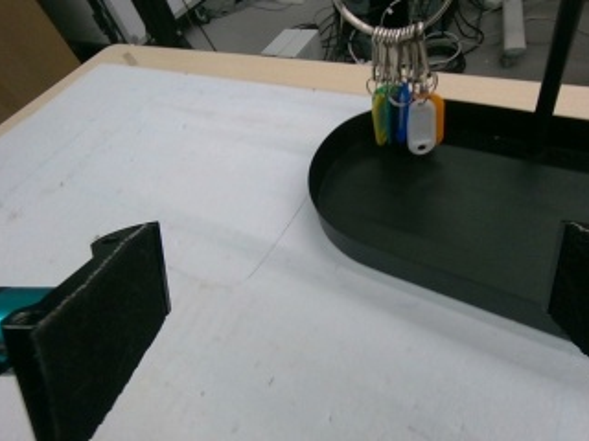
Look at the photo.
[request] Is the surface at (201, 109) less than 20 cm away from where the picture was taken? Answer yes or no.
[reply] No
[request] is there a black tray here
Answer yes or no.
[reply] Yes
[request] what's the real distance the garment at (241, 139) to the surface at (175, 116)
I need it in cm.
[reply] Not in the image
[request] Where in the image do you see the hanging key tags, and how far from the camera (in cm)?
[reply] (405, 114), 30.2 cm
